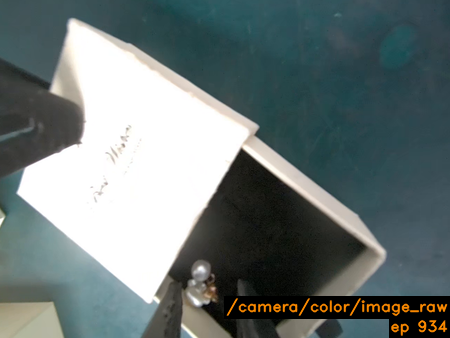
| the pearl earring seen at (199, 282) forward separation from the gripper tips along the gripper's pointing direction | 1.2 cm |
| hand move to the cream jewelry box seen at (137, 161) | left: 2.5 cm; up: 4.8 cm; forward: 2.0 cm |
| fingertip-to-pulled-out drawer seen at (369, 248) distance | 6.4 cm |
